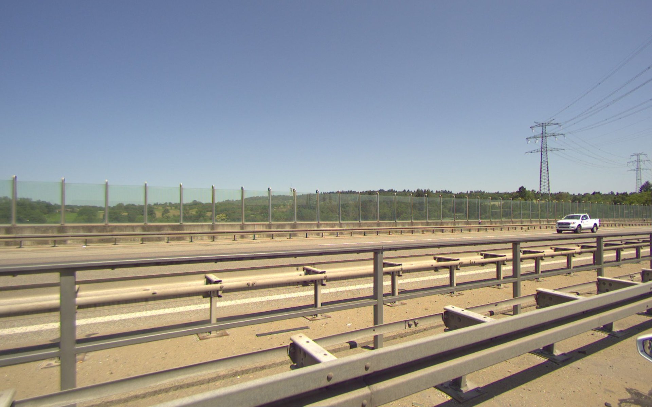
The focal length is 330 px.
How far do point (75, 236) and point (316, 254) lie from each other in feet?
47.9

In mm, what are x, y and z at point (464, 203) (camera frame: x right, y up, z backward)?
(14510, 281, -35577)

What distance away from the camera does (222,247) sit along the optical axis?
53.7ft

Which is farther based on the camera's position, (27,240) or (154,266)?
(27,240)

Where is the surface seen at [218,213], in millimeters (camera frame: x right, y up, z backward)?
(-7520, -468, -22806)

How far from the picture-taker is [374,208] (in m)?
29.7

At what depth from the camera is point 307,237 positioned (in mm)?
23906

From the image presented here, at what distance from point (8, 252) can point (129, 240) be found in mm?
5497

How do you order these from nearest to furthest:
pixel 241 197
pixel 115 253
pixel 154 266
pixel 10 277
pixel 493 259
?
pixel 493 259
pixel 10 277
pixel 154 266
pixel 115 253
pixel 241 197

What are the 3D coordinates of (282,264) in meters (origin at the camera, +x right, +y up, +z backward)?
(-1.41, -1.71, -10.23)

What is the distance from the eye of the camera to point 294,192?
83.6 ft

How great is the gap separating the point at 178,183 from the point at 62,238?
6.60 metres

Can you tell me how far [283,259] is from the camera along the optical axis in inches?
453

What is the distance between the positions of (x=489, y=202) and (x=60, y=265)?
3810 cm

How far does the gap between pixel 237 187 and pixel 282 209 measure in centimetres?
3567

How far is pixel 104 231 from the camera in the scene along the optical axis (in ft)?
59.7

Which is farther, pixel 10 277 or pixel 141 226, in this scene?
pixel 141 226

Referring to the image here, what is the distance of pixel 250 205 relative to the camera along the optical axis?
56214mm

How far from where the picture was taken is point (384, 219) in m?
29.8

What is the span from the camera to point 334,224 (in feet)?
89.0

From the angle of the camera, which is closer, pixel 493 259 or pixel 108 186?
pixel 493 259

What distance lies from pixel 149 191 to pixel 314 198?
1153 centimetres

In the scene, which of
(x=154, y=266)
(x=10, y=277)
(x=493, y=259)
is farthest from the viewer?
(x=154, y=266)
